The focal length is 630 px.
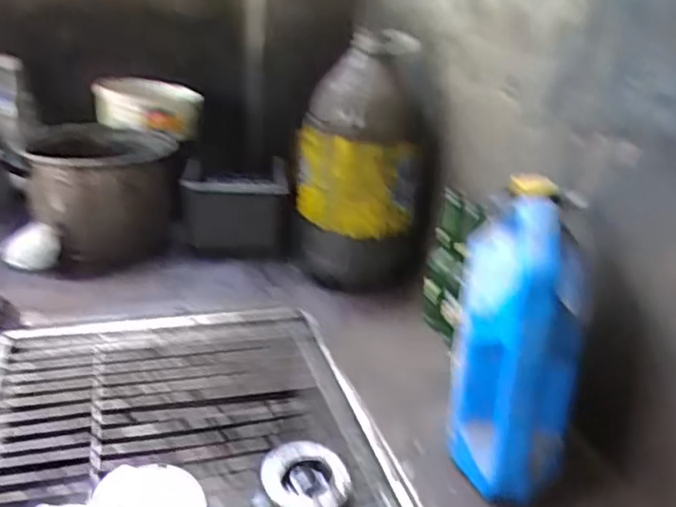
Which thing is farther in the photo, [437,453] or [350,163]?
[350,163]

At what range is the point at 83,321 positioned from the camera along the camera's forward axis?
3.045 ft

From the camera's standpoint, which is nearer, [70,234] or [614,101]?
[614,101]

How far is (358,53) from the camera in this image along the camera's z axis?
97.4 cm

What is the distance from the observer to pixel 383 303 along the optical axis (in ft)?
3.676

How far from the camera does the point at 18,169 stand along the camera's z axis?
107.1 cm

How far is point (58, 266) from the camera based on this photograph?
1.100 metres

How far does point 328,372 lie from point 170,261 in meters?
0.425

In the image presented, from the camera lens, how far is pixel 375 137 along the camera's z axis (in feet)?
3.180

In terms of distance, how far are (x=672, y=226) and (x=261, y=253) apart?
2.503 ft

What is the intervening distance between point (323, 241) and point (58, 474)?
58.3 cm

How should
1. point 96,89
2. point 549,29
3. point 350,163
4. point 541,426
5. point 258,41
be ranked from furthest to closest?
point 258,41 > point 96,89 > point 350,163 > point 549,29 > point 541,426

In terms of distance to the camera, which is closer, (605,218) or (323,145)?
(605,218)

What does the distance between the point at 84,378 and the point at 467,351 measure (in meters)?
0.482

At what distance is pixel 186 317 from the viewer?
0.968 metres

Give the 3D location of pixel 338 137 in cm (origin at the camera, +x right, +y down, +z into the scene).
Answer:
(0.2, -17.8, 96.8)

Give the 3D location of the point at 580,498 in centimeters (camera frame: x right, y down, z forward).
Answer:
(24.4, 24.7, 62.4)

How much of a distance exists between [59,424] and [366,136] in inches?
22.40

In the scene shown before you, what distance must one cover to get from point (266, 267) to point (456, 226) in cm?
39.7

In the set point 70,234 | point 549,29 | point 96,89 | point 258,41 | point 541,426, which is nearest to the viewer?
point 541,426

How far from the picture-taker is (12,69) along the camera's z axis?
1354mm

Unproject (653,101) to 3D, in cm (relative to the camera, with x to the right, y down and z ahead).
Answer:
(31.7, -15.2, 61.9)

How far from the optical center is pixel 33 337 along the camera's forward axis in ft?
2.912
